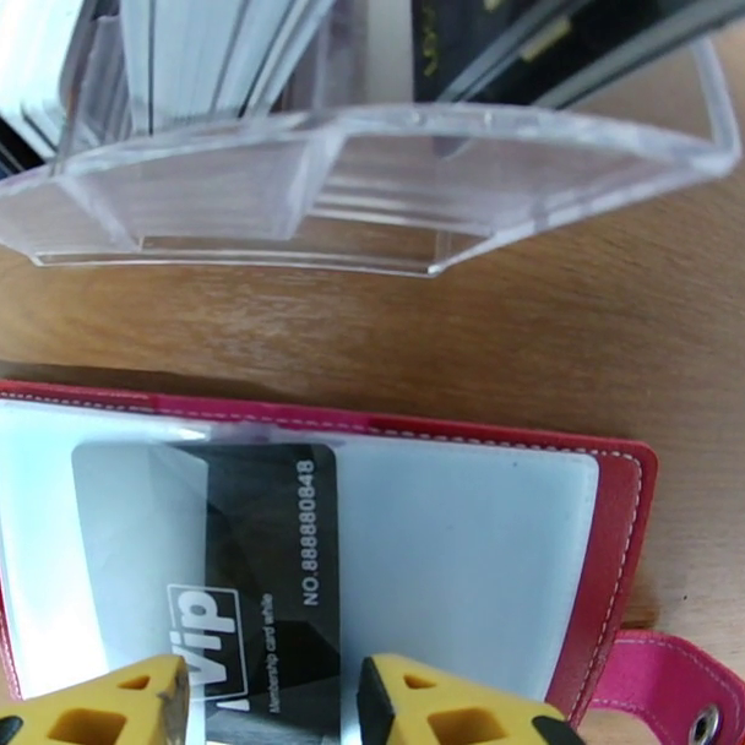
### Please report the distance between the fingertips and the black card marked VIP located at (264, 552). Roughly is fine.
0.02 m

